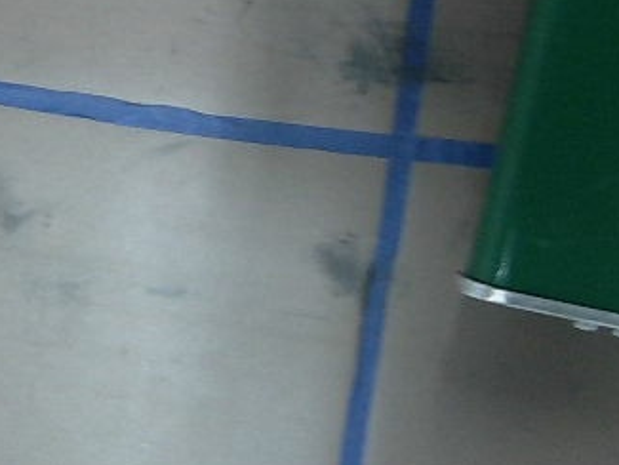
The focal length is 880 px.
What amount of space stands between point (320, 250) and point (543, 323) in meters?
0.100

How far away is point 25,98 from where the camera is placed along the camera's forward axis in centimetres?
36.5

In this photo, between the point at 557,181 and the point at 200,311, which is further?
the point at 200,311

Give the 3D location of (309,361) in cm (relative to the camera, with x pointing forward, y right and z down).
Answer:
(39.1, 0.0, 5.7)

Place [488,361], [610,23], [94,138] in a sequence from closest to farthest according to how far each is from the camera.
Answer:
[610,23] < [94,138] < [488,361]

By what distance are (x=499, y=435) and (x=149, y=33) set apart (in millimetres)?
232

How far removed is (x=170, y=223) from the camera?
0.378 meters

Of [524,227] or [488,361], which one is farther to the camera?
[488,361]

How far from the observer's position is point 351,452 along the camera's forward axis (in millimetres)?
400

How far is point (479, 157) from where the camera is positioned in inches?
14.81

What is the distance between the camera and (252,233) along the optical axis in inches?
14.95

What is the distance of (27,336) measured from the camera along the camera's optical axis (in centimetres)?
38.5

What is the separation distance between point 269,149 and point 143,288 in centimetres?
8.2

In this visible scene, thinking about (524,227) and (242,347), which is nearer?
(524,227)

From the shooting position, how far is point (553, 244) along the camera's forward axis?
31.2 cm

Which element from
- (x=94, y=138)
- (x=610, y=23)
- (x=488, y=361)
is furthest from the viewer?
(x=488, y=361)

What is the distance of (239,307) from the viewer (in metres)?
0.386

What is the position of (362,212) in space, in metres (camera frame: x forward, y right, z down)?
(0.379, 0.022, -0.009)

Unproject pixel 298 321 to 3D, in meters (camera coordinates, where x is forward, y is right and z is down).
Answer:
(0.388, -0.005, 0.039)

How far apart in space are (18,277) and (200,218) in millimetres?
86

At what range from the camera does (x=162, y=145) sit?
0.371m

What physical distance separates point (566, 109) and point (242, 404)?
0.615ft
